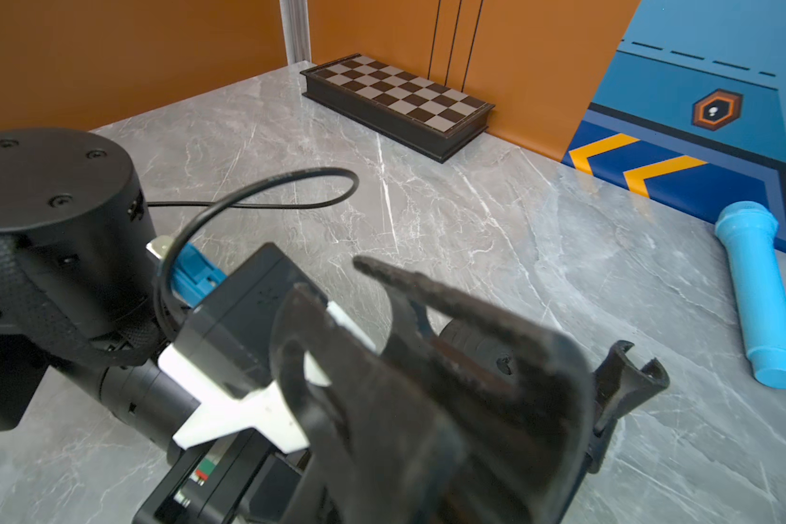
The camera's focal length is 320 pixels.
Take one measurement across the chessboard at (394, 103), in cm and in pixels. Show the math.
Actual size: about 31.9 cm
Edges: (310, 68), (474, 136)
Size in the image = sqrt((474 - 310)^2 + (136 - 68)^2) = 178 px
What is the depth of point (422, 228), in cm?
38.4
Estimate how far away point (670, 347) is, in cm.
29.9
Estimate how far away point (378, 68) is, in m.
0.611
